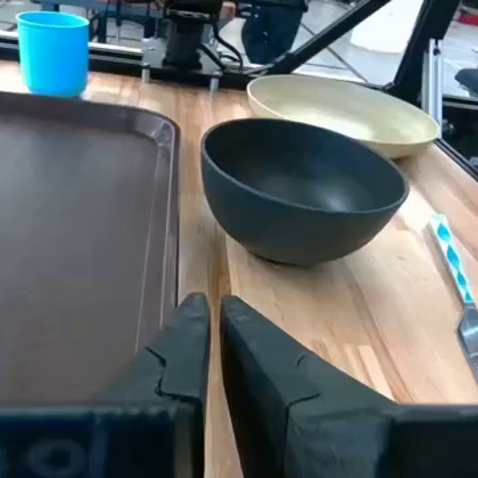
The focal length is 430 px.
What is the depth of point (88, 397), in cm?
21.7
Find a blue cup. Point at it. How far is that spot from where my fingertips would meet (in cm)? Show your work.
Where the fingertips would meet: at (219, 317), depth: about 11.0 cm
Blue cup: at (51, 31), depth: about 50.3 cm
Forward = object depth - fingertip depth = 50.3 - 11.0 = 39.3 cm
Right of the fingertips: about -16.1 cm
Down from the fingertips: about -26.7 cm
Straight-line distance = sqrt(forward^2 + right^2 + down^2) = sqrt(39.3^2 + (-16.1)^2 + (-26.7)^2) = 50.2 cm
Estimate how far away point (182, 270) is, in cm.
31.2
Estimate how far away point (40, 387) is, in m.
0.220
